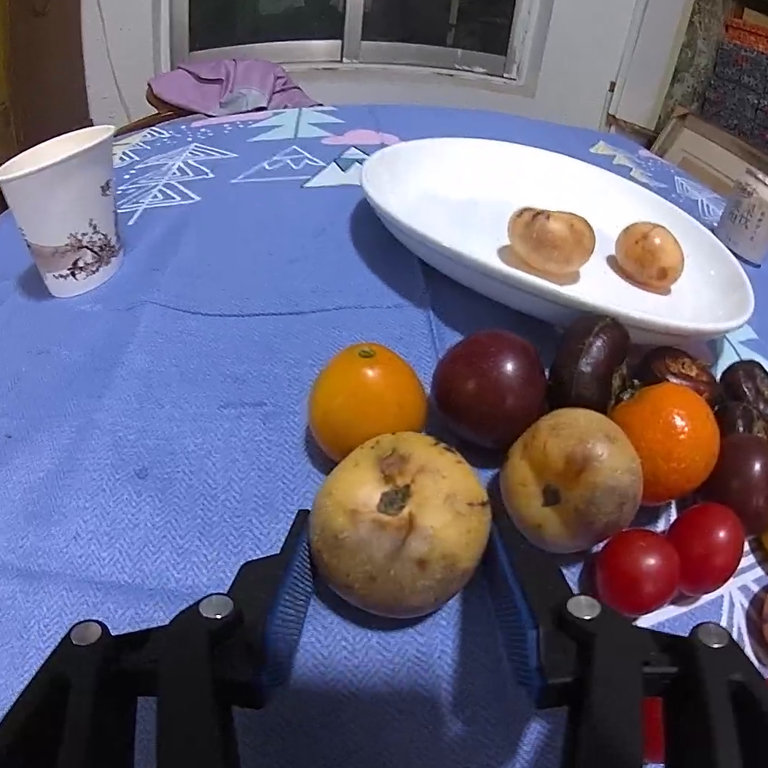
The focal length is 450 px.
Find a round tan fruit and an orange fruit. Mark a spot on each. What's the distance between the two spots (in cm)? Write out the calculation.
Round tan fruit: pixel (398, 524), depth ≈ 9.6 cm
Orange fruit: pixel (366, 393), depth ≈ 12.7 cm
Offset across the image ≈ 3.1 cm
Depth offset = 12.7 − 9.6 = 3.1 cm
Total distance = √(offset across the image² + depth offset²) = √(3.1² + 3.1²) = 4.4 cm
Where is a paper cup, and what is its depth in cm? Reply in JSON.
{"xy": [59, 186], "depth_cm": 15.0}
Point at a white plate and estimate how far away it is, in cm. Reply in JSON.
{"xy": [447, 199], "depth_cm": 27.9}
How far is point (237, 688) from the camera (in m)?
0.06
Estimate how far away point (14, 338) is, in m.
0.17
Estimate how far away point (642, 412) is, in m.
0.12
